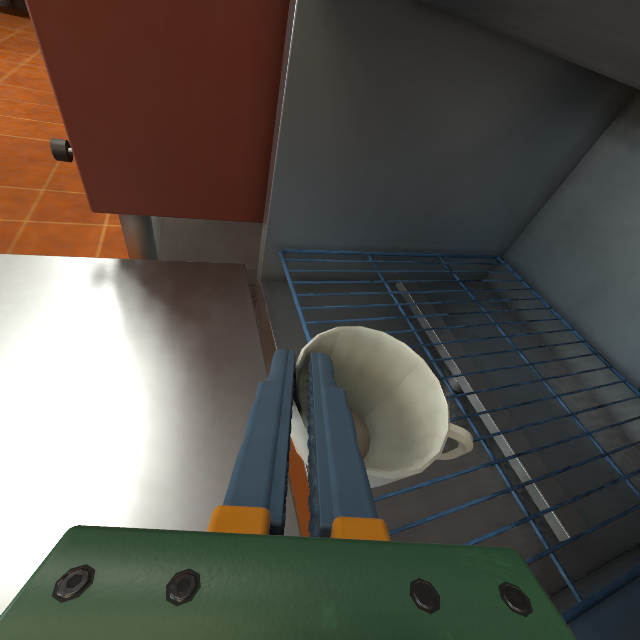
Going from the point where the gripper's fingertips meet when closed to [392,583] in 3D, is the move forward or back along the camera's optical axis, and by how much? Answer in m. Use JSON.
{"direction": "back", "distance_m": 0.117}

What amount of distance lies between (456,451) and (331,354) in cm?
8.8

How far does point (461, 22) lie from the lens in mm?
383

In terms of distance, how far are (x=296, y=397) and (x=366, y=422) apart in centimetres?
8.6

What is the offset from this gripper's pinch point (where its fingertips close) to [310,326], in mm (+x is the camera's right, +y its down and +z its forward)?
(-7, -13, 392)

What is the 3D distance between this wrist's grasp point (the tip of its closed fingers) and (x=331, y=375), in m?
0.029

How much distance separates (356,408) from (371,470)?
8.4 centimetres

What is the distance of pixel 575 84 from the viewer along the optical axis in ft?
1.598

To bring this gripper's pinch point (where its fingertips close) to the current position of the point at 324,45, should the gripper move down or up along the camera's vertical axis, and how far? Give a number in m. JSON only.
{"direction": "up", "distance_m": 0.349}

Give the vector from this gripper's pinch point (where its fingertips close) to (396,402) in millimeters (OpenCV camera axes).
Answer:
(59, 28, 30)

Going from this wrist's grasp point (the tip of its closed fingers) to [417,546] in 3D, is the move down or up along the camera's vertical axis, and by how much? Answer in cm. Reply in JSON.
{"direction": "down", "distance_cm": 1.7}

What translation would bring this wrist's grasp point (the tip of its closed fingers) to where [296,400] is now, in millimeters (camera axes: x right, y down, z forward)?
(-1, 12, -26)

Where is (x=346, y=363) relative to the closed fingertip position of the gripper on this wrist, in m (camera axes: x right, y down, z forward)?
(0.027, 0.004, 0.035)

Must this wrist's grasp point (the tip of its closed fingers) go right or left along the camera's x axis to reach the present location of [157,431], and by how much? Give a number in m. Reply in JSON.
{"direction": "left", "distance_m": 0.176}

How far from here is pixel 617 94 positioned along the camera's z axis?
20.54 inches

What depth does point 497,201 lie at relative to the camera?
2.062 ft

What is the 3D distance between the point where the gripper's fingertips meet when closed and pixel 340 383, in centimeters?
5.1

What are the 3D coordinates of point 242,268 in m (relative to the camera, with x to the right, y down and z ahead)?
(-0.147, -0.098, 0.582)

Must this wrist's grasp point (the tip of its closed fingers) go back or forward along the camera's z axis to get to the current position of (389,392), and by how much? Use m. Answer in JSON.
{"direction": "forward", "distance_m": 0.034}

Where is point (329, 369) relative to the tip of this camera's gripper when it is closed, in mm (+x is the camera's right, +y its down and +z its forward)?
(15, -1, -20)
